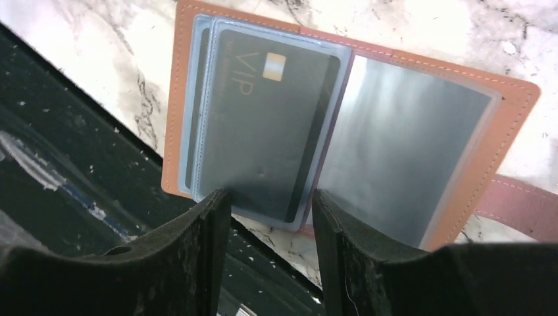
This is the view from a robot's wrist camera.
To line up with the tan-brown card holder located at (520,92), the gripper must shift right.
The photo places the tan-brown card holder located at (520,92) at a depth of 11.7 cm.
